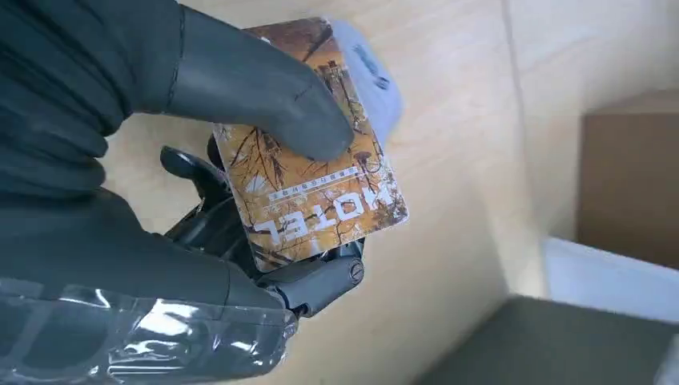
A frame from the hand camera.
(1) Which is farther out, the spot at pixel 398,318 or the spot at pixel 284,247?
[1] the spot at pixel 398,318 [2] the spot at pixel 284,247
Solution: [1] the spot at pixel 398,318
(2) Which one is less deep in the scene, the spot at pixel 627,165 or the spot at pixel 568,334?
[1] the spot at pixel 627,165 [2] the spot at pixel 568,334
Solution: [2] the spot at pixel 568,334
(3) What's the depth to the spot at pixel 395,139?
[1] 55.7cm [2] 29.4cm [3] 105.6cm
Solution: [2] 29.4cm
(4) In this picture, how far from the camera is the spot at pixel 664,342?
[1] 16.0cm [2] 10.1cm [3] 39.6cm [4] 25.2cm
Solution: [4] 25.2cm
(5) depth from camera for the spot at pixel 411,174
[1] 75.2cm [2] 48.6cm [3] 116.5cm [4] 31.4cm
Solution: [4] 31.4cm
